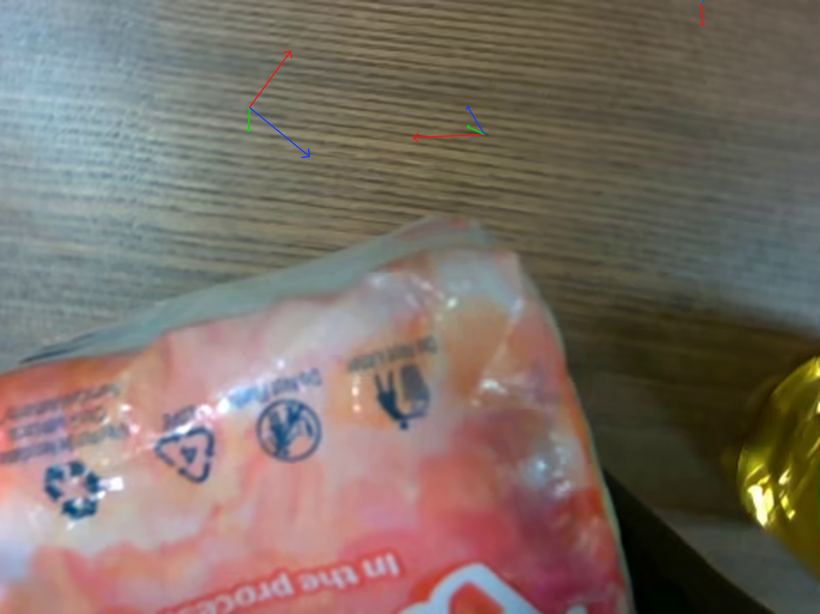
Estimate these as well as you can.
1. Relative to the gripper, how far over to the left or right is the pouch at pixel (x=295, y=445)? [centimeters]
0.8 cm to the left or so.
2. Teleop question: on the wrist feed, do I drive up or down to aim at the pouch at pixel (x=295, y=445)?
Go up to aim at the pouch at pixel (x=295, y=445).
